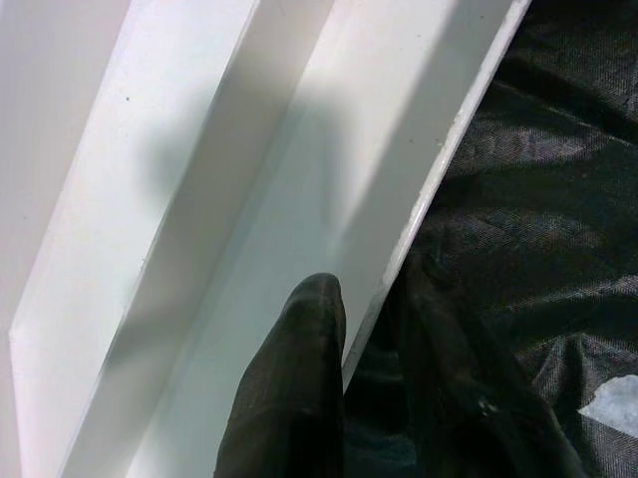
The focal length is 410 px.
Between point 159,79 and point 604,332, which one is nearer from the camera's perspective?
point 604,332

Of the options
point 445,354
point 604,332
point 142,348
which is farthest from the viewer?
point 142,348

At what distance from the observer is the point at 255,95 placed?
0.495 feet

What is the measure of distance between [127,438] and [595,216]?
0.20m

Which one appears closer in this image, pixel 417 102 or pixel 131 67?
pixel 417 102

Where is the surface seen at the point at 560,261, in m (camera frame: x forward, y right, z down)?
(0.119, 0.069, 0.006)

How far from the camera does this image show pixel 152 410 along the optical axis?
175mm

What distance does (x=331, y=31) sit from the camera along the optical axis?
0.15m

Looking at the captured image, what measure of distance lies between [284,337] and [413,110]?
9.8cm

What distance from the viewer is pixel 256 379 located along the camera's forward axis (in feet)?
0.21

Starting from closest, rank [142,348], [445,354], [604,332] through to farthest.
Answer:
[445,354], [604,332], [142,348]

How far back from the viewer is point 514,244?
12.1 centimetres

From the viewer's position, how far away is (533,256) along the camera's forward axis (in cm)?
12.0

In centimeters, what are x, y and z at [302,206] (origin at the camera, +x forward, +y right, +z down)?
(15.4, -0.8, -1.2)

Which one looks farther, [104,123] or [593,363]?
[104,123]

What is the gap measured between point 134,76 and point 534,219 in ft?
0.63

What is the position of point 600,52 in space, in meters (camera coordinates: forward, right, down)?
(0.117, 0.079, -0.054)

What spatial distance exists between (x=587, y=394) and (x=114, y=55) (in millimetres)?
249

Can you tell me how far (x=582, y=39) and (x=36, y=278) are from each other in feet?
0.92

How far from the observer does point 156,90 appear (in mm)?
190

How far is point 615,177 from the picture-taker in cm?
11.6

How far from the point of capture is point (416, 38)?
0.14 metres
